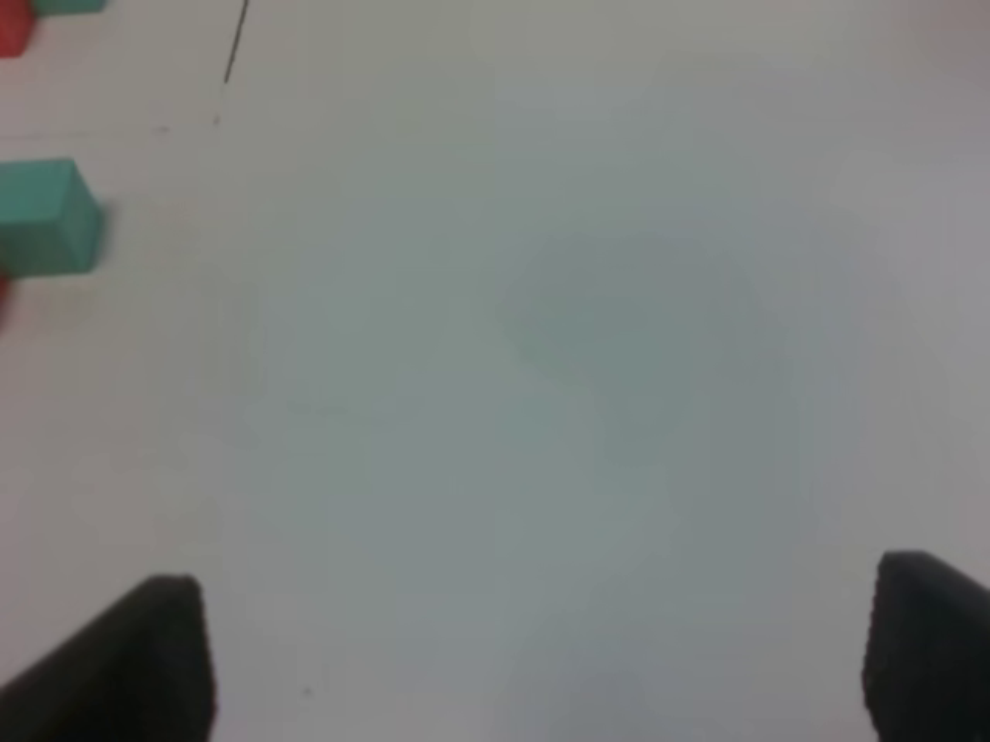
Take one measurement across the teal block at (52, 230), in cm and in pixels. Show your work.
Actual size ≈ 5.5 cm
Endpoints: (52, 159), (52, 274)
Size in pixels = 274 - 159 = 115 px
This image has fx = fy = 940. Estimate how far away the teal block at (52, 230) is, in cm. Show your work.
Distance = focal length · actual size / size in pixels = 940 · 5.5 / 115 = 45.0 cm
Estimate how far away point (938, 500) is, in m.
0.389
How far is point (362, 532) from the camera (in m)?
0.386
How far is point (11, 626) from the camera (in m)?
0.366
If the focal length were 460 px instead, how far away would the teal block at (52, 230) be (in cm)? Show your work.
Distance = focal length · actual size / size in pixels = 460 · 5.5 / 115 = 22.0 cm
